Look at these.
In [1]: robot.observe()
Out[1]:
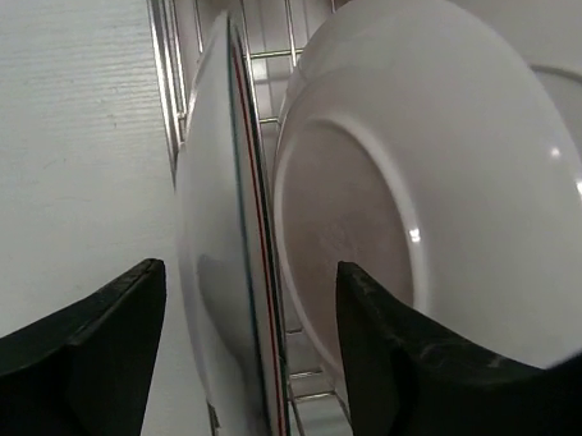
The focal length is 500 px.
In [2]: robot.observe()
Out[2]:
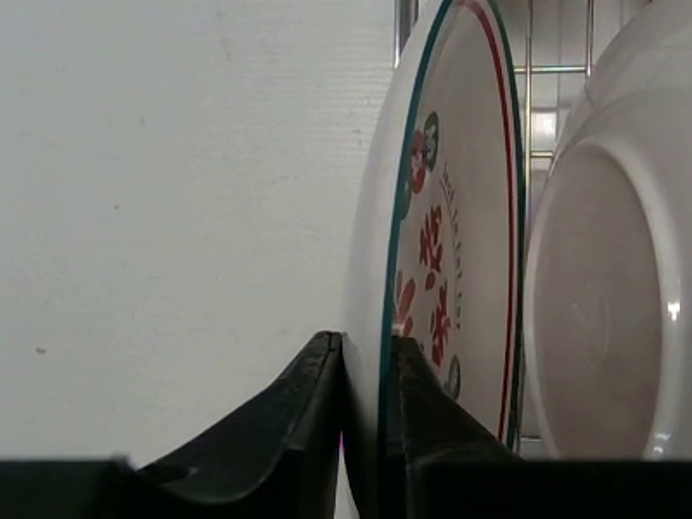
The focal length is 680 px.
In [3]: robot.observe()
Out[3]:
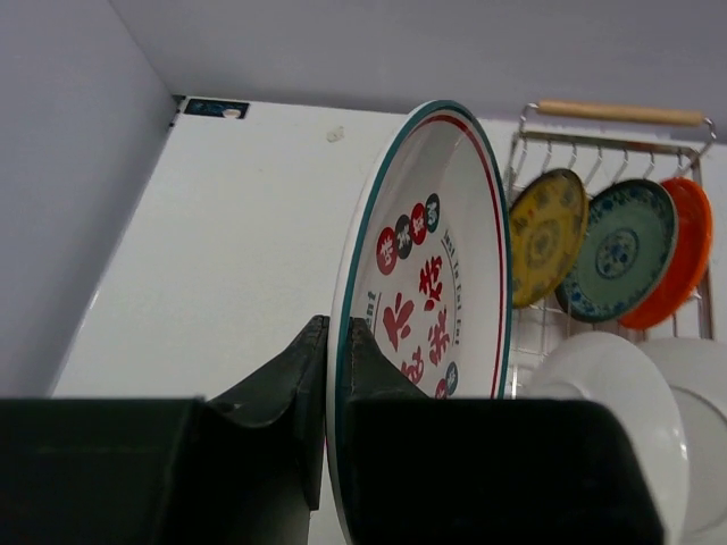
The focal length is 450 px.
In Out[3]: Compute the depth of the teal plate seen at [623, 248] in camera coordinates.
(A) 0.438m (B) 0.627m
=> A
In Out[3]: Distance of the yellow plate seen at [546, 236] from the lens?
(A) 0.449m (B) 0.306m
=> A
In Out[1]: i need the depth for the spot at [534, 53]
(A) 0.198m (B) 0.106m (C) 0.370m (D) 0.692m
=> A
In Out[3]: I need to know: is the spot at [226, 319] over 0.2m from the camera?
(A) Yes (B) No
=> A
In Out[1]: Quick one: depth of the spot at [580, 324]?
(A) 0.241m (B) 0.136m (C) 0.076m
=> B
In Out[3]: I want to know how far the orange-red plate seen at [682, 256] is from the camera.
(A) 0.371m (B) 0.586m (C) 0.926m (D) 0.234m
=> A
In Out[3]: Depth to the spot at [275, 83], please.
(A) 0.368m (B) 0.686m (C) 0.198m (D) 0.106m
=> B
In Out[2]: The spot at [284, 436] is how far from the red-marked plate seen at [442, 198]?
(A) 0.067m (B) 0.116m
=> B
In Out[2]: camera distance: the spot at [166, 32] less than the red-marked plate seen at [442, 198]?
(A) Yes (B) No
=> B
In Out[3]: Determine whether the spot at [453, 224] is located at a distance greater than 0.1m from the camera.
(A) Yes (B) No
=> A
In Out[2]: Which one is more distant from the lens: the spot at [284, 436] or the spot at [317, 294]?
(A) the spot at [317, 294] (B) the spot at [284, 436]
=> A
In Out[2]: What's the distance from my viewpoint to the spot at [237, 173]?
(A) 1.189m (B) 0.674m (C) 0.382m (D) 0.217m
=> C
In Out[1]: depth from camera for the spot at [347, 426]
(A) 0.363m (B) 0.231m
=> A
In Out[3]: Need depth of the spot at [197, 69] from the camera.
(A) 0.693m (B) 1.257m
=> A
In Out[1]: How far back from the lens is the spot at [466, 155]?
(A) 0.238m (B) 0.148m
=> B
